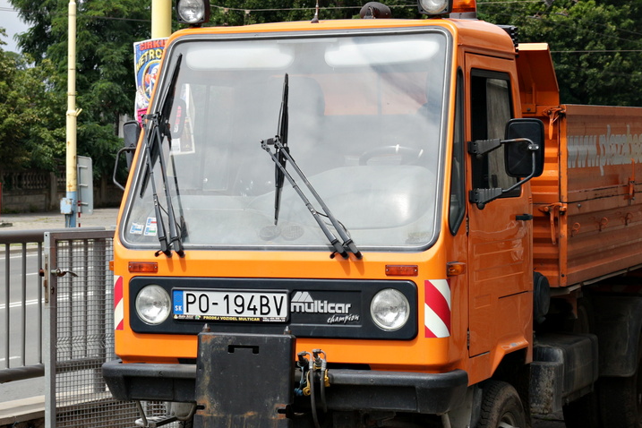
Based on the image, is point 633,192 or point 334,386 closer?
point 334,386

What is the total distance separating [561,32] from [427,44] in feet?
180

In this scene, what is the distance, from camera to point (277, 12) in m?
46.6

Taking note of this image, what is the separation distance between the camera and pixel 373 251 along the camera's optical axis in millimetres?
5684

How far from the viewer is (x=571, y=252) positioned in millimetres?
7527

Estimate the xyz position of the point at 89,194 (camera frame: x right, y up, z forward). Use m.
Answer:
(-6.10, 0.51, 32.03)

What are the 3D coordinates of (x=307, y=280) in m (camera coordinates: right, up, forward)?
(-0.06, -0.32, 5.74)

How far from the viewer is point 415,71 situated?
6.08m

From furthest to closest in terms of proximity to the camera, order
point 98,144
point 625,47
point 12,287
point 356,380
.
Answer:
point 625,47 > point 98,144 > point 12,287 > point 356,380

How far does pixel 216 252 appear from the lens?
5.91 m

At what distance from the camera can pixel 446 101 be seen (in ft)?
19.6

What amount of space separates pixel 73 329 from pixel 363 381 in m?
3.15

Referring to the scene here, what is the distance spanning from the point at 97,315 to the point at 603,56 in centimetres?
5409

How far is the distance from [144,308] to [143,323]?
75 millimetres

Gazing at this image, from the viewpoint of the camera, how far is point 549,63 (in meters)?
7.75

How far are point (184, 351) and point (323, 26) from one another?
185cm

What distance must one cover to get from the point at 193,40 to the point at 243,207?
1.08 m

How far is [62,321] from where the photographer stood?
802 centimetres

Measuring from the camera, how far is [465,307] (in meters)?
5.82

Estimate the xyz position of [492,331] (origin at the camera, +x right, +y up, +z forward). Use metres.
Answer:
(0.88, -0.61, 6.24)

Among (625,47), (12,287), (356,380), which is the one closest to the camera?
(356,380)

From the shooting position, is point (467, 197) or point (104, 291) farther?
point (104, 291)

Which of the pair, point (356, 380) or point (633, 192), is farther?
point (633, 192)
